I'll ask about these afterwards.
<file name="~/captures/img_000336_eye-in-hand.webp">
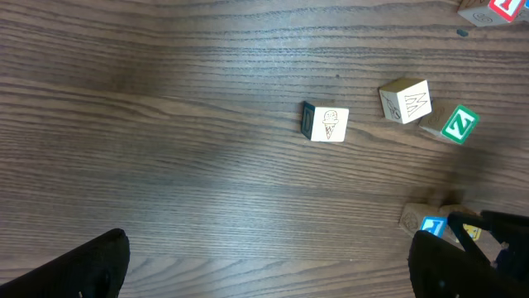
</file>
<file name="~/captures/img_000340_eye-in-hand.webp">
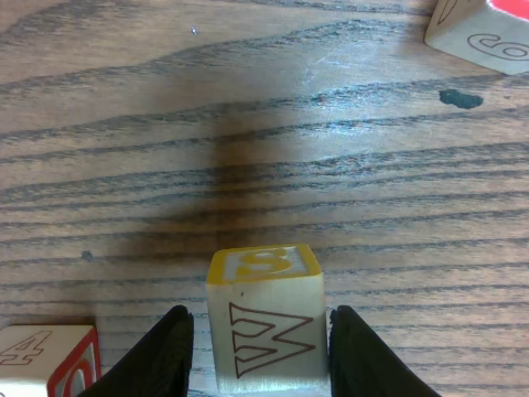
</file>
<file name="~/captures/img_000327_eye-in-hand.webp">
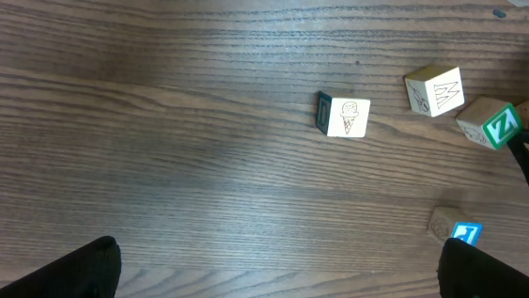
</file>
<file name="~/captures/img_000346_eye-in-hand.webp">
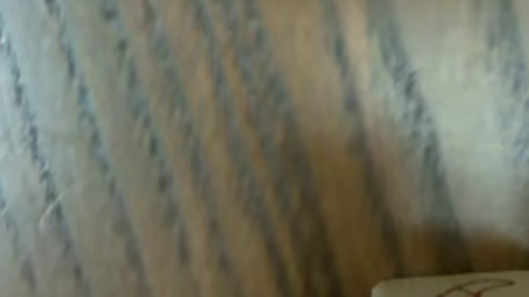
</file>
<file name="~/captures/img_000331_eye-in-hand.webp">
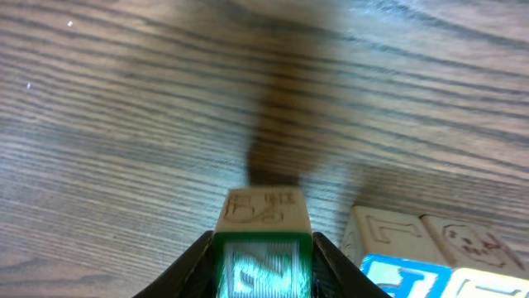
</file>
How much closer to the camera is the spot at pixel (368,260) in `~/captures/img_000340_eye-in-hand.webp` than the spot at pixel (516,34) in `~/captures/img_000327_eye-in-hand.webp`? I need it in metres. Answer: 0.134 metres
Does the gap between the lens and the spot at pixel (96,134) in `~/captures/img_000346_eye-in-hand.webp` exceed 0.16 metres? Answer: No
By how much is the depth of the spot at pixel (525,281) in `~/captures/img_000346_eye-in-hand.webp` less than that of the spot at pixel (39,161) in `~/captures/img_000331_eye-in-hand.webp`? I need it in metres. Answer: 0.044 metres
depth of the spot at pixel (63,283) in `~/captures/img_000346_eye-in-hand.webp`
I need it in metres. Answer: Around 0.098 metres
